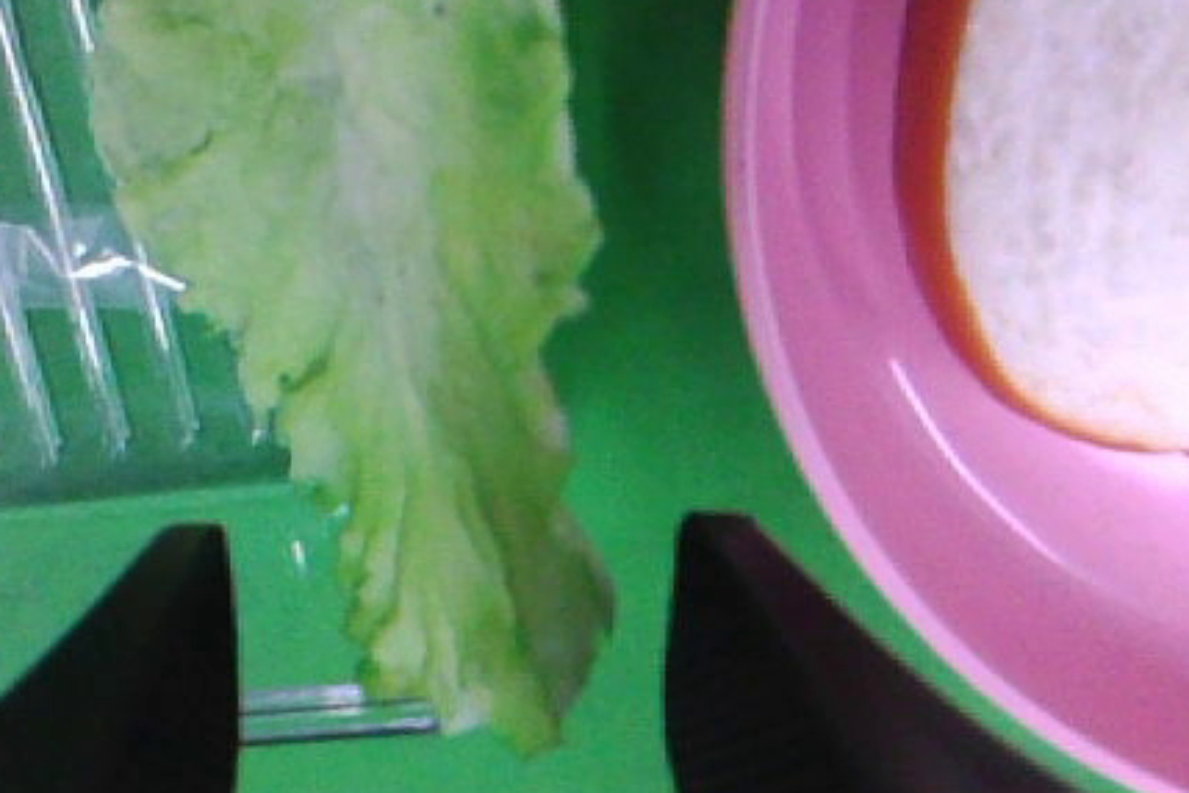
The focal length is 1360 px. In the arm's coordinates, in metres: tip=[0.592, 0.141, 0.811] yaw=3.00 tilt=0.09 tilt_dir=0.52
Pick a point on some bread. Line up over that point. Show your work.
Bread: at (1118, 117)
Going straight down, the gripper lands at: (474, 259)
Offset right in the picture ≈ 0.071 m
Offset up in the picture ≈ 0.031 m
Picture right, in the arm's axes = (cos(yaw), sin(yaw)) = (cos(3.00), sin(3.00)) = (-0.990, 0.141)
Picture up, in the arm's axes = (-sin(yaw), cos(yaw)) = (-0.141, -0.990)
Move = offset right · picture right + offset up · picture up = 0.071 · (-0.990, 0.141) + 0.031 · (-0.141, -0.990) = (-0.075, -0.021) m
Goal = tip + move = (0.592, 0.141) + (-0.075, -0.021) = (0.517, 0.120) m
Distance to move = √((-0.075)² + (-0.021)²) = 0.078 m
Lined up to begin with (within 0.02 m)? 0.078 ≥ 0.02, so no
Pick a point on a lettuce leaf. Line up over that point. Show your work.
Lettuce leaf: at (267, 54)
Going straight down, the gripper lands at: (474, 259)
Offset right in the picture ≈ -0.027 m
Offset up in the picture ≈ 0.032 m
Picture right, in the arm's axes = (cos(yaw), sin(yaw)) = (cos(3.00), sin(3.00)) = (-0.990, 0.141)
Picture up, in the arm's axes = (-sin(yaw), cos(yaw)) = (-0.141, -0.990)
Move = offset right · picture right + offset up · picture up = -0.027 · (-0.990, 0.141) + 0.032 · (-0.141, -0.990) = (0.022, -0.035) m
Goal = tip + move = (0.592, 0.141) + (0.022, -0.035) = (0.614, 0.106) m
Distance to move = √(0.022² + (-0.035)²) = 0.041 m
Lined up to begin with (within 0.02 m)? 0.041 ≥ 0.02, so no
